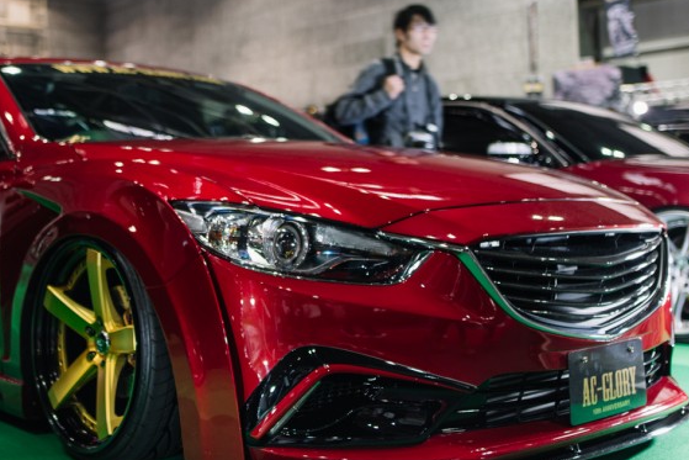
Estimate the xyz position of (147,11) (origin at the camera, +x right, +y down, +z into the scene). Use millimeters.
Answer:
(-5504, -6100, 24353)

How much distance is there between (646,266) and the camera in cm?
245

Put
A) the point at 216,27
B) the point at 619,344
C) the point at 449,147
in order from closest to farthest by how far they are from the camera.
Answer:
the point at 619,344 < the point at 449,147 < the point at 216,27

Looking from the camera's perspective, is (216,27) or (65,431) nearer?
(65,431)

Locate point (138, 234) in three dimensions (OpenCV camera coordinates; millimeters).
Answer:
(-476, 12, 2041)

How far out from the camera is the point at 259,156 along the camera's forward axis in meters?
2.33

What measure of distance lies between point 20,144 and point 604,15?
1507 cm

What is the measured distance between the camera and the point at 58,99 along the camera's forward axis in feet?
9.17

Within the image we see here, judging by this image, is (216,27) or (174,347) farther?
(216,27)

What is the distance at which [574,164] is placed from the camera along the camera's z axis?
15.0 feet

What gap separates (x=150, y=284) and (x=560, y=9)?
50.1 ft

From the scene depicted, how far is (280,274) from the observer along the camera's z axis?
1905 mm

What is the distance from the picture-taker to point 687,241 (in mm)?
4343

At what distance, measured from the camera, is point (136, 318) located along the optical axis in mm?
2087

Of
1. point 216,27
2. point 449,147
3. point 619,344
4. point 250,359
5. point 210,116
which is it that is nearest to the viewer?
point 250,359

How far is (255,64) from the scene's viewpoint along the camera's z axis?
21.6 metres

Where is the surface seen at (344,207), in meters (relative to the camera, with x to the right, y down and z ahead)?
(0.00, -0.05, 1.99)

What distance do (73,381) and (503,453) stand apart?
110 centimetres

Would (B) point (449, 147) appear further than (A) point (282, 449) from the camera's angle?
Yes

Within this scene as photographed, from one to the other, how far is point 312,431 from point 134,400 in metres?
0.48

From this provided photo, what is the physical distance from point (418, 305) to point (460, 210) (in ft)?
0.92

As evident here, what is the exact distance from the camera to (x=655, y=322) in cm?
242

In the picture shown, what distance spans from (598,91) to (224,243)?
1148 cm
